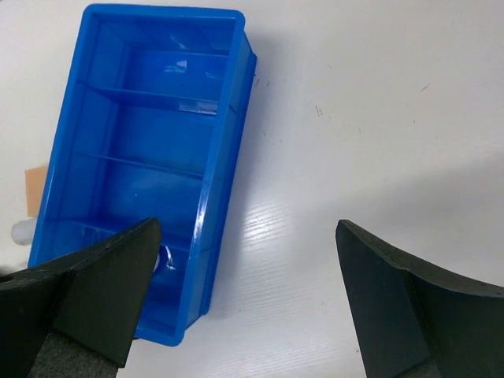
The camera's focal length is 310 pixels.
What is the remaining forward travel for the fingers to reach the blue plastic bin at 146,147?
22.4 cm along the approach axis.

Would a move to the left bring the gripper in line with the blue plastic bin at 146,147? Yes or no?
yes

